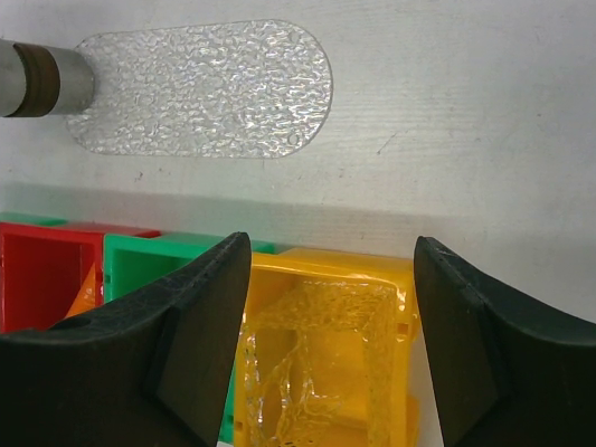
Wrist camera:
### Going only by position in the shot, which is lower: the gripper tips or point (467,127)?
the gripper tips

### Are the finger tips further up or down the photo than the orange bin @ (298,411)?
up

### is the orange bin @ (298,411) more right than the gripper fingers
no

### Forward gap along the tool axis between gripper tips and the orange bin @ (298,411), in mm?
~7 millimetres

